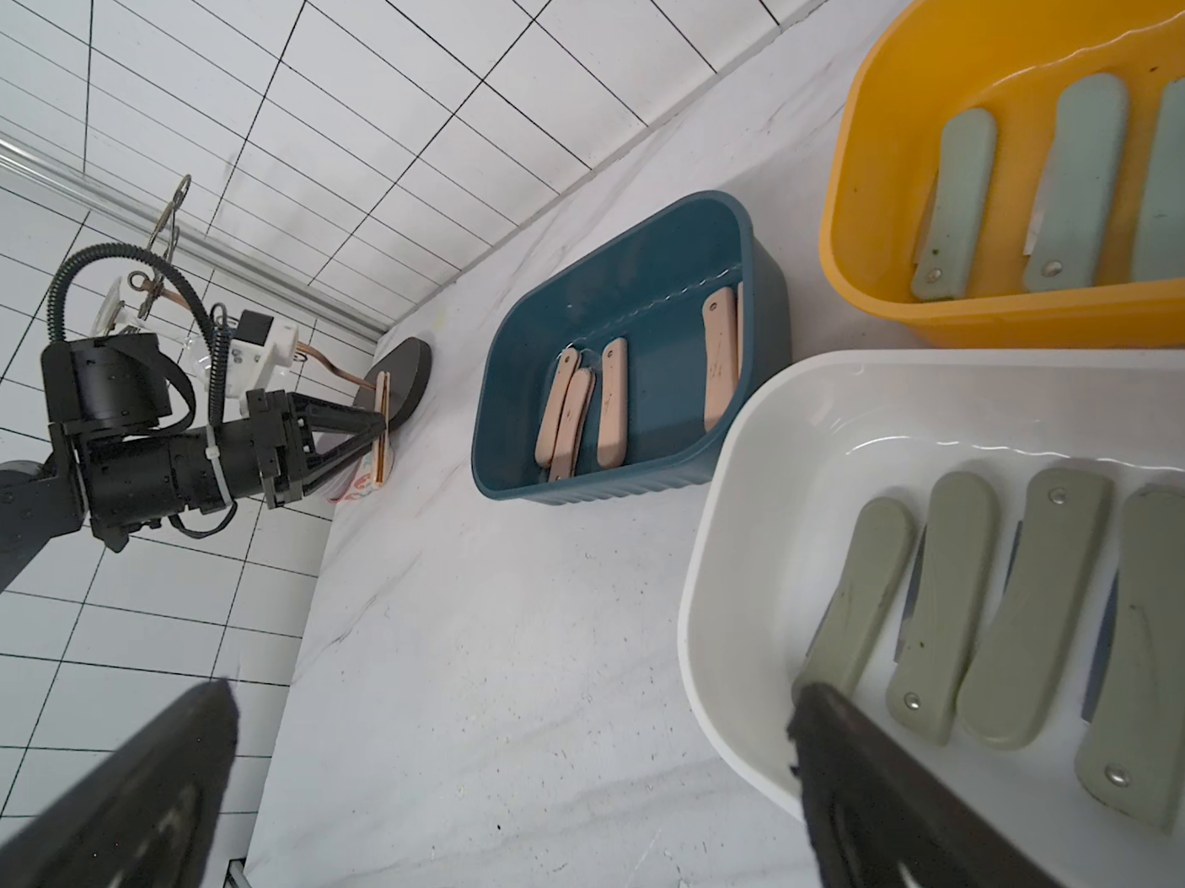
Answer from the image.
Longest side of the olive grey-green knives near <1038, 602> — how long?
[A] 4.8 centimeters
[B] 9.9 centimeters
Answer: B
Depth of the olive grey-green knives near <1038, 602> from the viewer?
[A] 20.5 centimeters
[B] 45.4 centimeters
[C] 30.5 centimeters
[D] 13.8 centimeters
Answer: A
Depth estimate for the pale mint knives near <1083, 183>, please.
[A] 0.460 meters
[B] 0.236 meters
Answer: B
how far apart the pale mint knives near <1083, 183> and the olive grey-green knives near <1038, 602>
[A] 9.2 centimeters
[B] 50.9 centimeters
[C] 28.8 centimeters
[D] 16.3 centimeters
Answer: D
